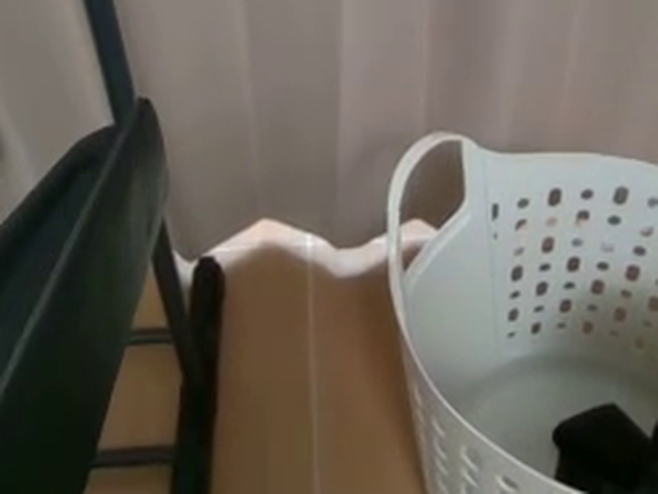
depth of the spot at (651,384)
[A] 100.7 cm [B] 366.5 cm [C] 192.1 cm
A
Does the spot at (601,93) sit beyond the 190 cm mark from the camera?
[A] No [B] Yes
A
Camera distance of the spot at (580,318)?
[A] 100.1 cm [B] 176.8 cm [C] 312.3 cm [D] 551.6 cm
A
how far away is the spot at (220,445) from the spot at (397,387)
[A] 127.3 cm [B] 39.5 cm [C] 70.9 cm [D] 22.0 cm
D
